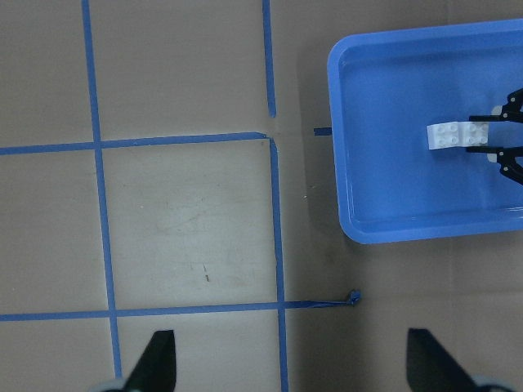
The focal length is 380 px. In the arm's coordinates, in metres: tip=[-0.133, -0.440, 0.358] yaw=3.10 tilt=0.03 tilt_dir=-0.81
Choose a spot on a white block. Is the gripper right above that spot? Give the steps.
White block: pixel (456, 134)
Spot straight below the gripper: (278, 215)
Offset right in the image ≈ 0.232 m
Offset up in the image ≈ 0.108 m
Image right, in the arm's axes = (cos(yaw), sin(yaw)) = (cos(3.10), sin(3.10)) = (-0.999, 0.042)
Image up, in the arm's axes = (-sin(yaw), cos(yaw)) = (-0.042, -0.999)
Move = offset right × image right + offset up × image up = 0.232 × (-0.999, 0.042) + 0.108 × (-0.042, -0.999) = (-0.236, -0.098) m
Goal = tip + move = (-0.133, -0.440) + (-0.236, -0.098) = (-0.369, -0.538) m
Distance to move = √((-0.236)² + (-0.098)²) = 0.256 m
Lined up (within 0.02 m)? 0.256 ≥ 0.02, so no
